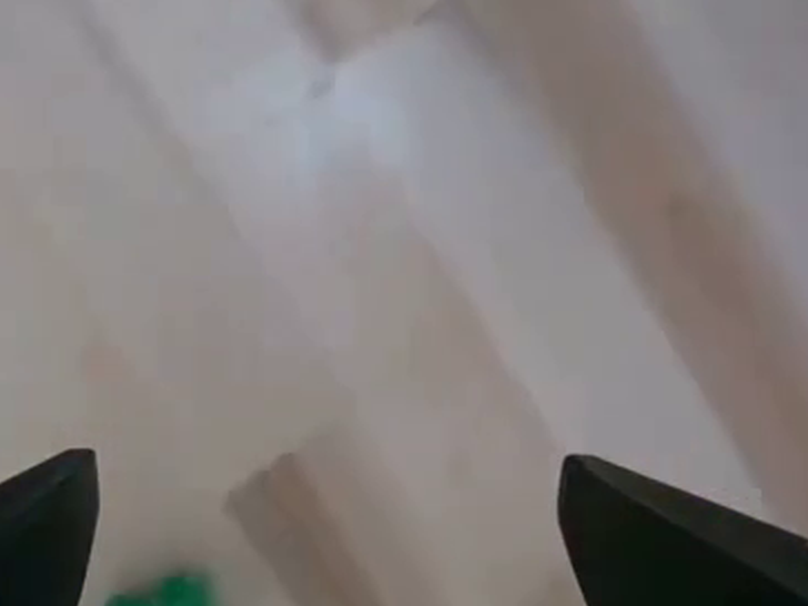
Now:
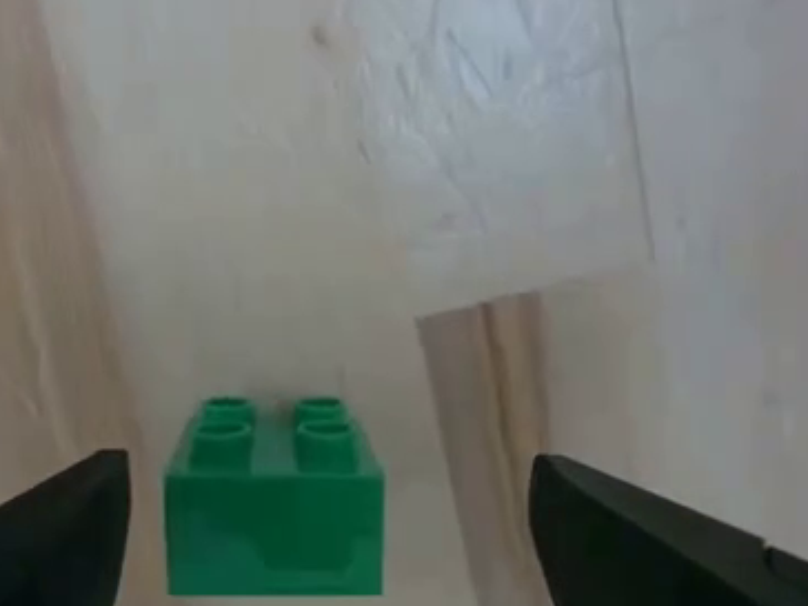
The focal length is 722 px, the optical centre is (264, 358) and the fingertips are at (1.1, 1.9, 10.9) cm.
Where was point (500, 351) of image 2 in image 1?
[285, 504]
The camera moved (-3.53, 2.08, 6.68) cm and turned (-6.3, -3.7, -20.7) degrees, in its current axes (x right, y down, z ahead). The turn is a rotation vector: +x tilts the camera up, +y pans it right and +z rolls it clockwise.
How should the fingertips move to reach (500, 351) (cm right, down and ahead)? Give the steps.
Same point in image 1: (285, 504)
Lens distortion: small
Corrected for the turn = (285, 504) rotated by (6.3, 3.7, 20.7) degrees = (292, 431)
Parallax in x = 292 - 500 = -208 px
Pixels from centre = 292 - 264 = 28 px
Depth = (focal length * move right - pixels from centre * move ahead) / parallax = (722 * (-3.53) - 28 * 6.68) / (-208) = (-2548.66 - 187.04) / (-208) = -2735.7 / (-208) = 13.2 cm
Right of the camera = (x - centre x) * depth / focal length = (500 - 264) * 13.2 / 722 = 4.3 cm
Down from the camera = (y - centre y) * depth / focal length = (351 - 358) * 13.2 / 722 = -0.1 cm
From the fingertips = (right, down, depth) - fingertips = (4.3, -0.1, 13.2) - (1.1, 1.9, 10.9) = (3.2, -2.0, 2.3) cm
Between the fingers? no
